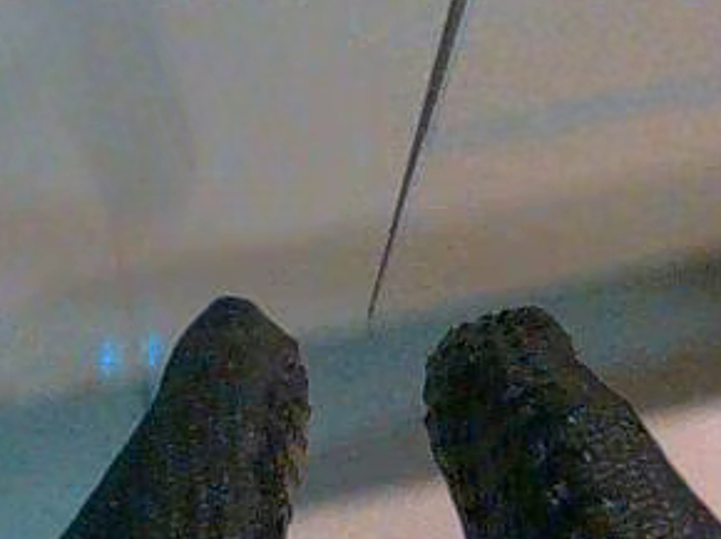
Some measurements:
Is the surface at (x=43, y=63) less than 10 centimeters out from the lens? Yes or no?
No
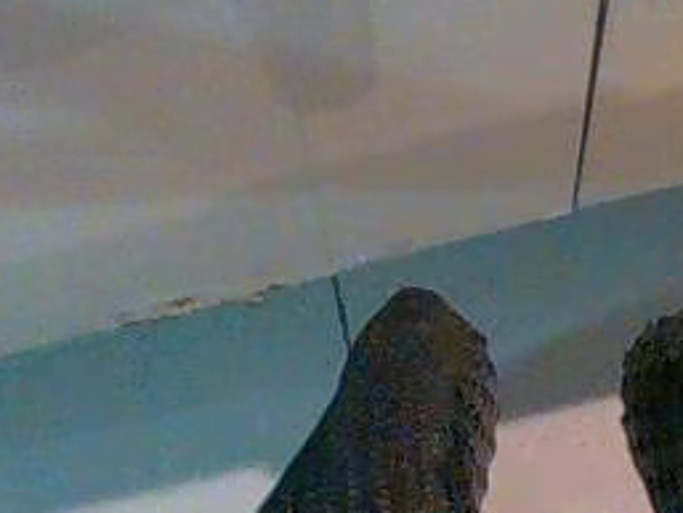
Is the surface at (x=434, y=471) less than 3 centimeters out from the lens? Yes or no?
No
